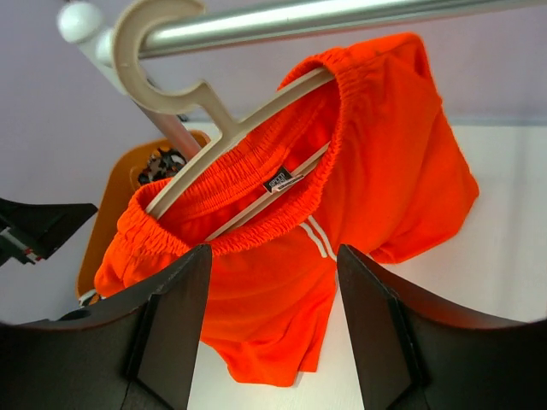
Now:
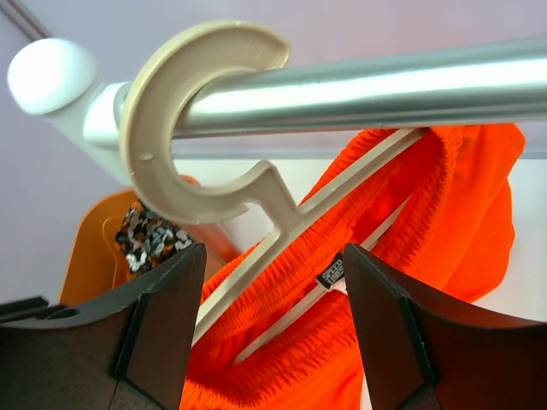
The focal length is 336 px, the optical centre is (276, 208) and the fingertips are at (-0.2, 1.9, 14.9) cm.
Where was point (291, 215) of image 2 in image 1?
[229, 123]
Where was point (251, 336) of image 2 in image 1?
[216, 224]
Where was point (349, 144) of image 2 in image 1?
[282, 81]
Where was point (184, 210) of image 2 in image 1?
[150, 105]
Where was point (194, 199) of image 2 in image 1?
[158, 97]
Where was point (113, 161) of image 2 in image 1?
[113, 74]
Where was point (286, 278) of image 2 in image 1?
[240, 181]
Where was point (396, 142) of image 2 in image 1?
[310, 78]
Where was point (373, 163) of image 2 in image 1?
[293, 93]
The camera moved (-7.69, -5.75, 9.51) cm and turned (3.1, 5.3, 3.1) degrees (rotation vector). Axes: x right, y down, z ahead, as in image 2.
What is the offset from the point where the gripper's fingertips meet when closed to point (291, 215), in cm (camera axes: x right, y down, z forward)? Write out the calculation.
Same point in image 1: (229, 123)
Lens distortion: small
Without the rotation = (229, 123) rotated by (-3.1, -5.3, -3.1) degrees = (193, 144)
Parallax in x = 193 − 291 = -98 px
Pixels from centre = 193 − 276 = -83 px
Depth = (focal length × move right − pixels from centre × move ahead) ÷ parallax = (336 × (-7.69) − (-83) × 9.51) ÷ (-98) = (-2583.84 − (-789.33)) ÷ (-98) = -1794.51 ÷ (-98) = 18.3 cm
Right of the camera = (x − centre x) × depth ÷ focal length = (291 − 276) × 18.3 ÷ 336 = 0.8 cm
Down from the camera = (y − centre y) × depth ÷ focal length = (215 − 208) × 18.3 ÷ 336 = 0.4 cm
From the fingertips = (right, down, depth) − fingertips = (0.8, 0.4, 18.3) − (-0.2, 1.9, 14.9) = (1.0, -1.5, 3.4) cm
Would closing now pinch that exact spot? no
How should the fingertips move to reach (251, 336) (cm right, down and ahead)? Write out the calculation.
Same point in image 1: (216, 224)
Lens distortion: small
Without the rotation = (216, 224) rotated by (-3.1, -5.3, -3.1) degrees = (184, 247)
Parallax in y = 247 − 336 = -89 px
Pixels from centre = 247 − 208 = 39 px
Depth = (focal length × move down − pixels from centre × move ahead) ÷ parallax = (336 × (-5.75) − 39 × 9.51) ÷ (-89) = (-1932 − 370.89) ÷ (-89) = -2302.89 ÷ (-89) = 25.9 cm
Right of the camera = (x − centre x) × depth ÷ focal length = (251 − 276) × 25.9 ÷ 336 = -1.9 cm
Down from the camera = (y − centre y) × depth ÷ focal length = (336 − 208) × 25.9 ÷ 336 = 9.9 cm
From the fingertips = (right, down, depth) − fingertips = (-1.9, 9.9, 25.9) − (-0.2, 1.9, 14.9) = (-1.7, 8.0, 11.0) cm
Would closing now pinch that exact spot? no
